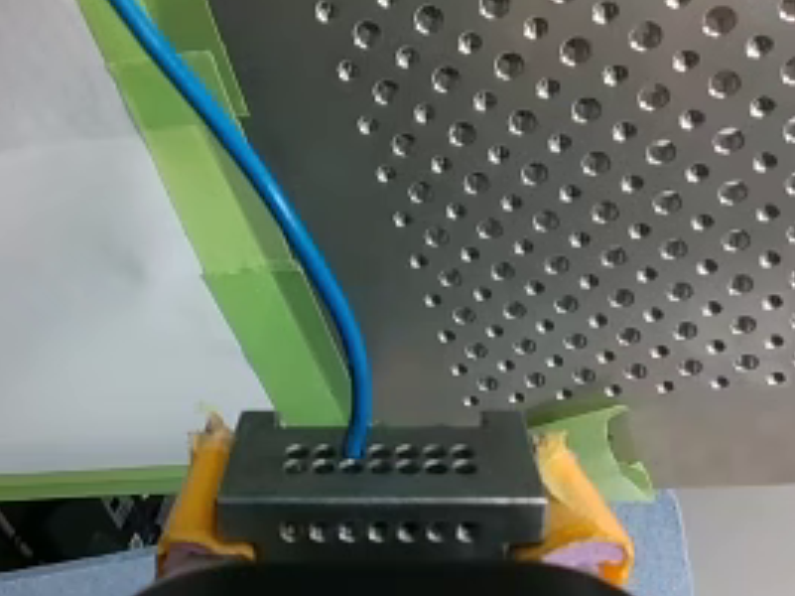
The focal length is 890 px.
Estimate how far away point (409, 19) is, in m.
0.274
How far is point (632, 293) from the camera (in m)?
0.333
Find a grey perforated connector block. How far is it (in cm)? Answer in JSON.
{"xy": [442, 493], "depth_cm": 10.8}
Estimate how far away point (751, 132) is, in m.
0.279
